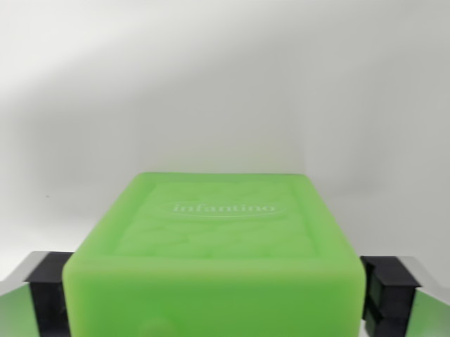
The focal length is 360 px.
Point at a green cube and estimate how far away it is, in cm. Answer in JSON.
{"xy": [195, 255], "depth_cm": 6.8}
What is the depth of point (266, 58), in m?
0.100
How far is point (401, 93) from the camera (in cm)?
10.2
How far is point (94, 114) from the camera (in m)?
0.105
